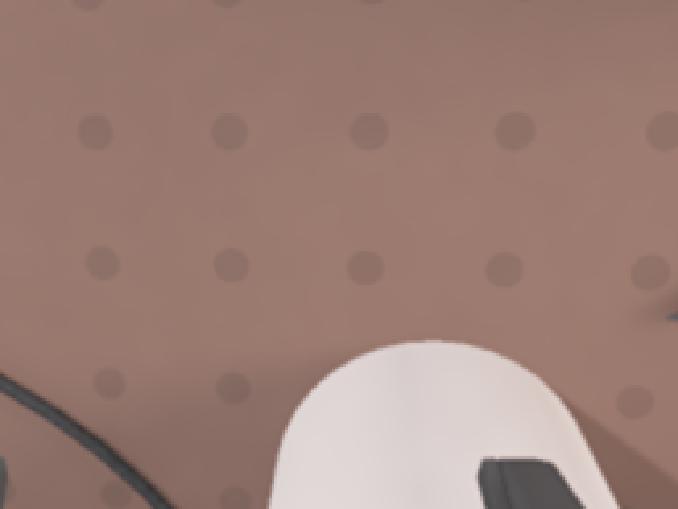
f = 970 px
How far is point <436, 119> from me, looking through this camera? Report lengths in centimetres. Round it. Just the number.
21
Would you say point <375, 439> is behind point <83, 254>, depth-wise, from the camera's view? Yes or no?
no
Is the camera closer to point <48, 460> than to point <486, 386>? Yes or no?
no
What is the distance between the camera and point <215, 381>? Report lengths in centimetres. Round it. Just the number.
23
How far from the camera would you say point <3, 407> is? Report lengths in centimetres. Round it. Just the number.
23
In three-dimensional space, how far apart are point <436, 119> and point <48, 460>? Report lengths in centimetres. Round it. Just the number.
12
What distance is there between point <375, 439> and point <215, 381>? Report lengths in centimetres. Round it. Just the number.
6
